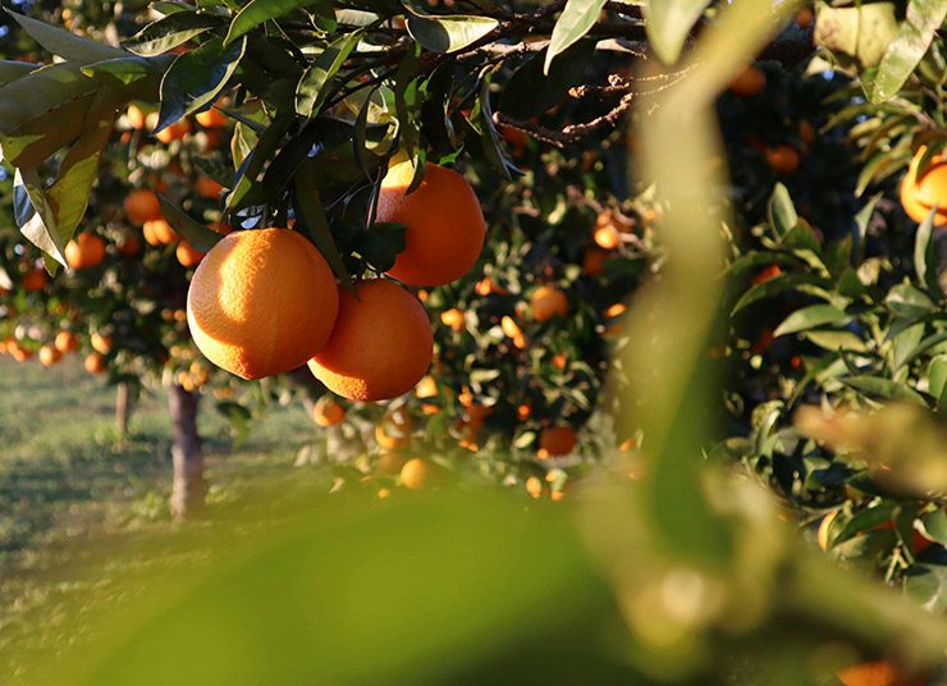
camera to the green leaf seen at (318,220) distance pls
Measure in centimeters.
82.8 centimetres
Estimate how far from the lens the cluster of oranges seen at (330,318) is. Measure in centimeters.
82.5 centimetres
From the camera, how far is point (230,273), in centimeters?
79.7 centimetres
Between the dark green leaf seen at (197,79) and point (662,365), which is at greater depth?
the dark green leaf seen at (197,79)
Would you say point (584,521) is behind the orange seen at (261,302), depth-wise, from the camera's view? Return a boolean.
false
Depth to point (602,507), please. Measure in centimeters.
40.3 centimetres
